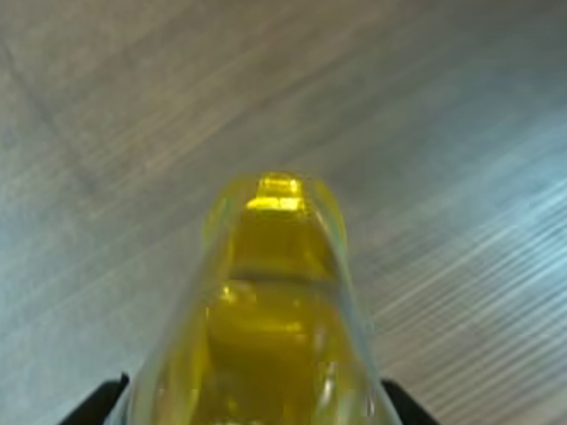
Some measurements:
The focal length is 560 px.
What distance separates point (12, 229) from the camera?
23.7 cm
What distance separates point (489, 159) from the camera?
26.6 cm
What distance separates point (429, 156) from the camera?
26.0 cm
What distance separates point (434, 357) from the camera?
29.3 cm
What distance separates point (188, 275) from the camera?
25.8 cm
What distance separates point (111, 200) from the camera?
24.1 cm
